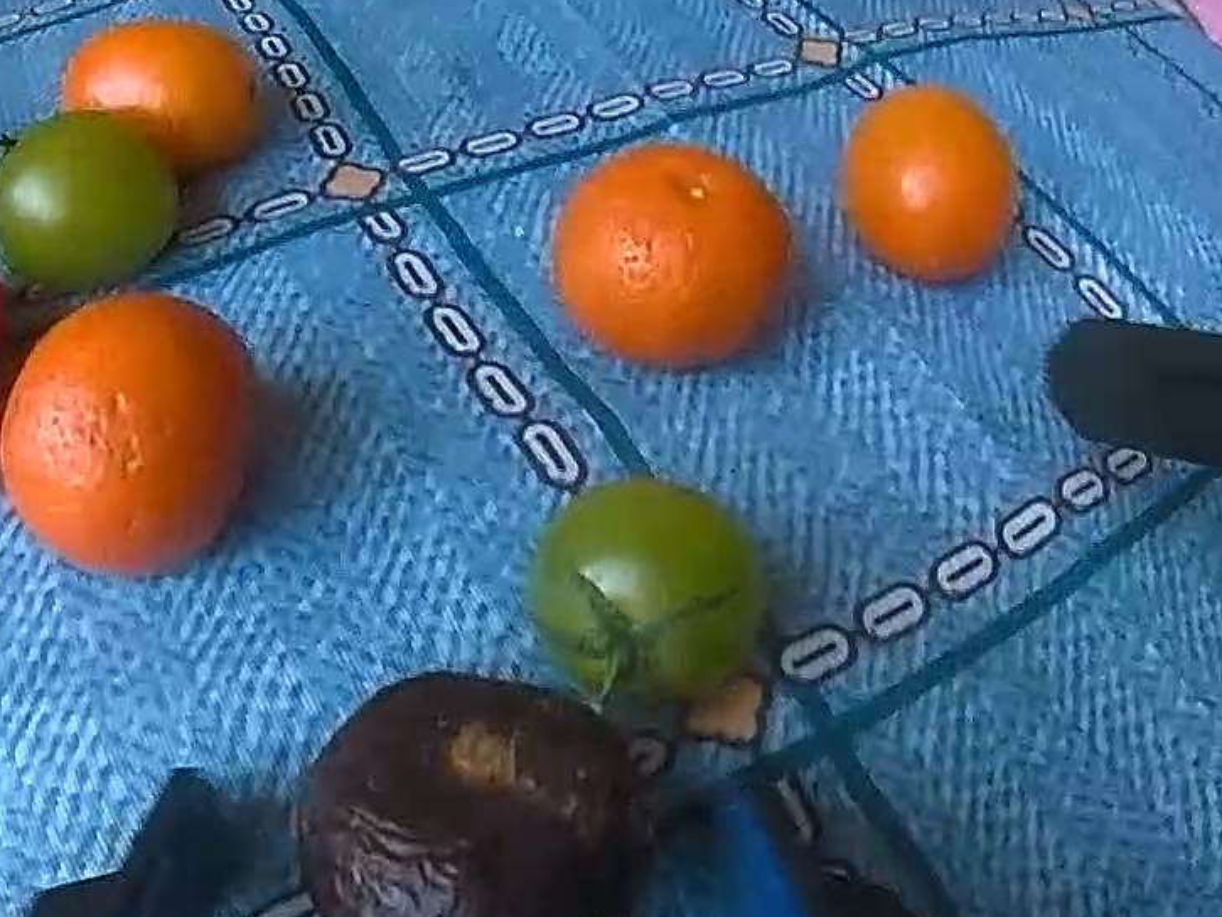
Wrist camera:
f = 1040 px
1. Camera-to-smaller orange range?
Looking through the camera, the smaller orange is about 18.2 centimeters away.
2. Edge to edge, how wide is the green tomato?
A grasp on the green tomato requires a jaw opening of about 3.0 centimeters.
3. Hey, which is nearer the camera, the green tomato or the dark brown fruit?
Out of the green tomato and the dark brown fruit, closest to the camera is the dark brown fruit.
